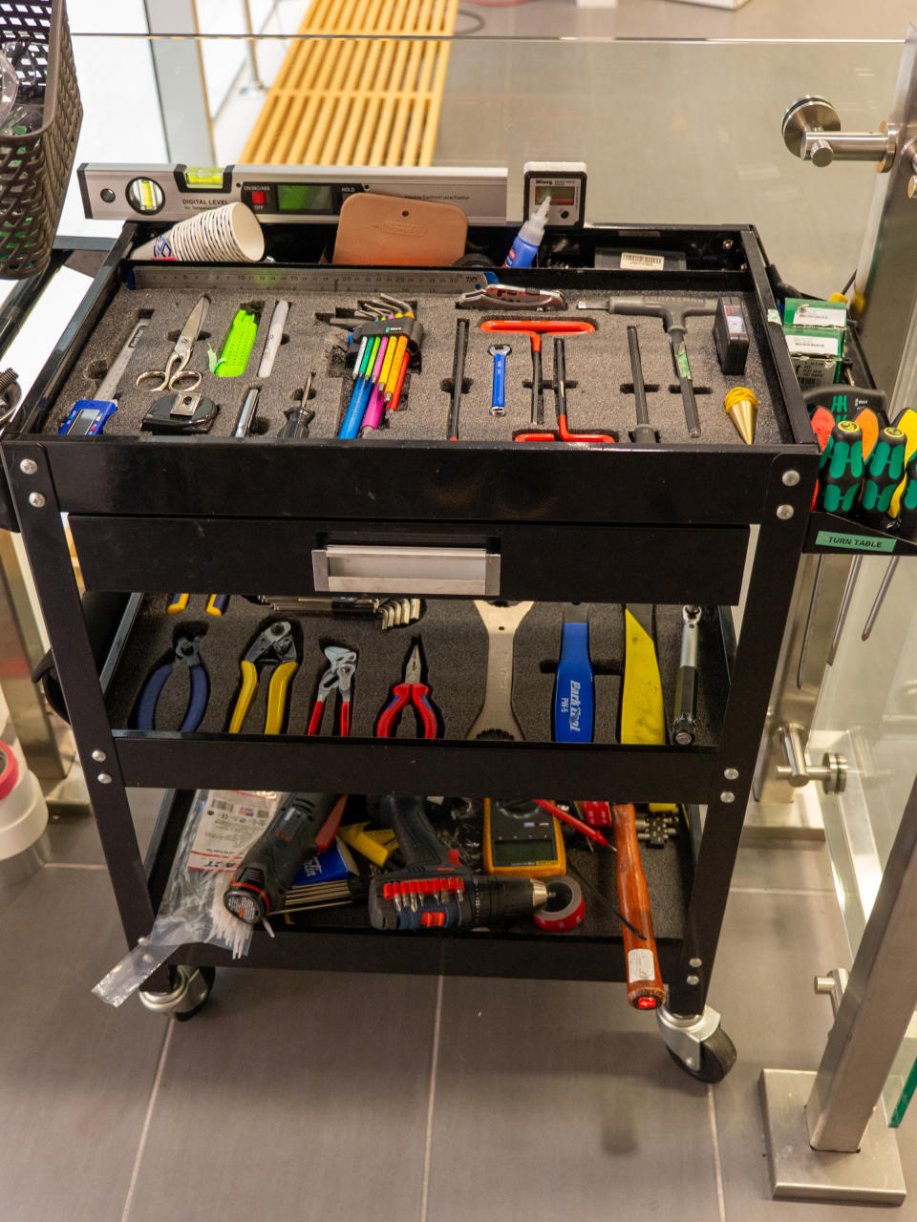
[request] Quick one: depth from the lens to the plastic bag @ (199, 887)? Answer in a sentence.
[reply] The depth of the plastic bag @ (199, 887) is 1.64 m.
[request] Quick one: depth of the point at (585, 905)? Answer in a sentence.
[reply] The depth of the point at (585, 905) is 1.64 m.
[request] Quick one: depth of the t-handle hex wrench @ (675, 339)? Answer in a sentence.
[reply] The depth of the t-handle hex wrench @ (675, 339) is 1.43 m.
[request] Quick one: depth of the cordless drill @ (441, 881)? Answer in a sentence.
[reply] The depth of the cordless drill @ (441, 881) is 1.59 m.
